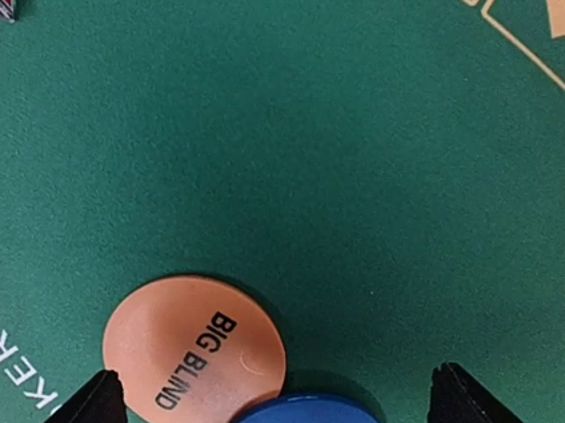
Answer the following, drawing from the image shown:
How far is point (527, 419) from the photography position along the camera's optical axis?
0.416ft

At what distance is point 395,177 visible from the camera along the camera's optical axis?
111 mm

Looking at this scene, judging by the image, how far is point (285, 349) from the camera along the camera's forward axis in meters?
0.12

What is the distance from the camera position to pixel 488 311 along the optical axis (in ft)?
0.39

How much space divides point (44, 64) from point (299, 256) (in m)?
0.08

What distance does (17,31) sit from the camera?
101 mm

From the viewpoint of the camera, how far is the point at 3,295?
4.47 inches

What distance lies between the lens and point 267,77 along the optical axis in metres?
0.10

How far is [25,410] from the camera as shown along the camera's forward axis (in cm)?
12.0

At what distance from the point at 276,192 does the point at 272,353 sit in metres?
0.04

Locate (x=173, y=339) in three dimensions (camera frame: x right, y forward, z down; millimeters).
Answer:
(-28, 113, 33)

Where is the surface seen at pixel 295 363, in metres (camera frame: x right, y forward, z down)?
(0.003, 0.119, 0.041)

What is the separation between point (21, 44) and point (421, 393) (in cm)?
14.6

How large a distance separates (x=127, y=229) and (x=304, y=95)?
0.06 meters

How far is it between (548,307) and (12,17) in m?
0.17

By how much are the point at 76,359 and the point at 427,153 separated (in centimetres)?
11.0

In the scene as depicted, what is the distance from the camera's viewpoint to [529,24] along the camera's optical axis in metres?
0.10

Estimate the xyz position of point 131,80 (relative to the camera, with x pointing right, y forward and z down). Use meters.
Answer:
(-0.037, 0.104, -0.031)
